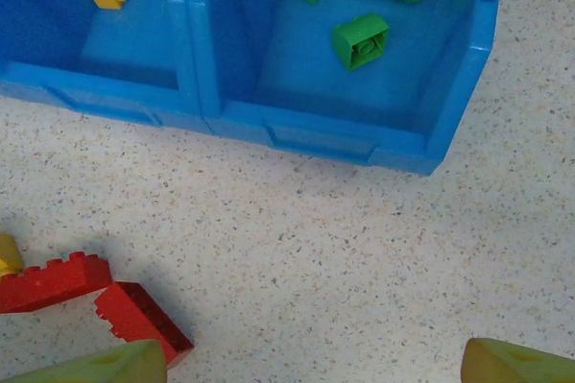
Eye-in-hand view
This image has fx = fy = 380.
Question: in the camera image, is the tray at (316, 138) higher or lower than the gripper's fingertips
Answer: higher

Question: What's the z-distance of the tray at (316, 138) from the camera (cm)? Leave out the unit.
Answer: 24.1

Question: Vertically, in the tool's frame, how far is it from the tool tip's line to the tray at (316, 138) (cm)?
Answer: 1.2 up

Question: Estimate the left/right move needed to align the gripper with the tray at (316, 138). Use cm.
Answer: 0.3 to the right

